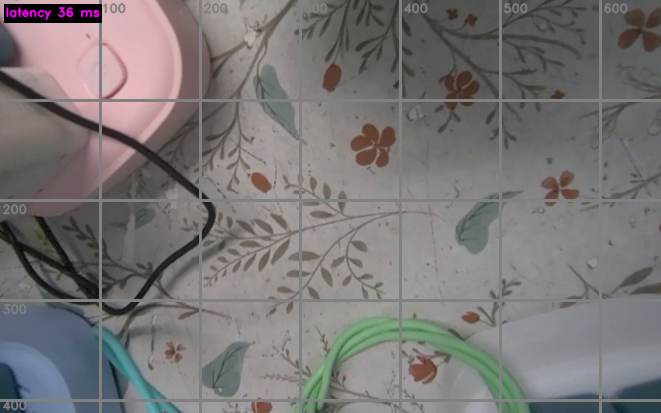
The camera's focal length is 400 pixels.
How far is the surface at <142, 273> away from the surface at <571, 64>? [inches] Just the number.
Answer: 7.5
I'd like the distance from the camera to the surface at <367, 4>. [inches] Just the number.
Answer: 5.5
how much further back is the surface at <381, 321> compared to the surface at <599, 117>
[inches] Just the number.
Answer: 1.0
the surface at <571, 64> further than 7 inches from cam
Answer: no
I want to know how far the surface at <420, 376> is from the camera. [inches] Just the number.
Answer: 7.2
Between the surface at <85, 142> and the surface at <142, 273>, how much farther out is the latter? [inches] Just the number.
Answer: 2.4
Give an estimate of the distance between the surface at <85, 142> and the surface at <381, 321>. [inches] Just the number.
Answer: 5.1
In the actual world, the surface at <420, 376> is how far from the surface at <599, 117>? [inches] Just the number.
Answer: 4.6
